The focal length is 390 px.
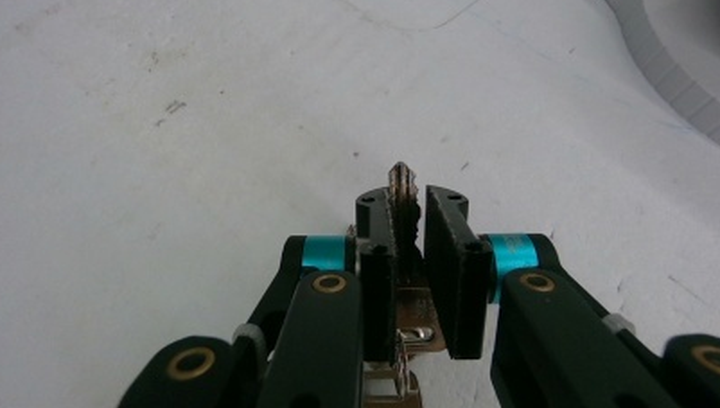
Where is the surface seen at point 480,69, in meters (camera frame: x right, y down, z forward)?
(0.057, -0.063, 0.182)

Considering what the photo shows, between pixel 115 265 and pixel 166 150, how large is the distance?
1.97 inches

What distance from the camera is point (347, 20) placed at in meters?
0.20

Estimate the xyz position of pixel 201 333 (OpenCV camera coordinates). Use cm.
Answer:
(-5.3, 4.4, 13.2)

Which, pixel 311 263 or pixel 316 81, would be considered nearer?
pixel 311 263

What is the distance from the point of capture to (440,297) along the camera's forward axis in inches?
3.57

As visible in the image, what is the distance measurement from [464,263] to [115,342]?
0.12 meters

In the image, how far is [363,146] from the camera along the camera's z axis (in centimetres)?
16.4

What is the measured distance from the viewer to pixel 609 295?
13.7 centimetres

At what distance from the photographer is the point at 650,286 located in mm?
138

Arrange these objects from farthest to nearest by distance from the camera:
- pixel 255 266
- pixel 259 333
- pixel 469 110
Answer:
1. pixel 469 110
2. pixel 255 266
3. pixel 259 333

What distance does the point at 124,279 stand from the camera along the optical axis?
0.459 ft

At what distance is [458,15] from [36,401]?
0.757 feet

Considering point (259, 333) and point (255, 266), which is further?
point (255, 266)

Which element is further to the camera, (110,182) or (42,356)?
(110,182)

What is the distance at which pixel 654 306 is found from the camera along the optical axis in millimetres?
135

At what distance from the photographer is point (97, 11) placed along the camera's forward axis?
20.0cm

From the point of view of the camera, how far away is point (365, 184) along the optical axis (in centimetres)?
15.6

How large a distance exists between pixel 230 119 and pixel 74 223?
7.2cm

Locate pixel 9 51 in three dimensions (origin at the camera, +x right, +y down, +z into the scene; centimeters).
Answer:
(-16.6, -7.2, 18.7)

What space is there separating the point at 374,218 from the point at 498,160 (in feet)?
0.30

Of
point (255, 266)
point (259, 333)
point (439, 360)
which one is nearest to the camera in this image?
point (259, 333)

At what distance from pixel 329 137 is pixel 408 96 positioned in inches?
1.63
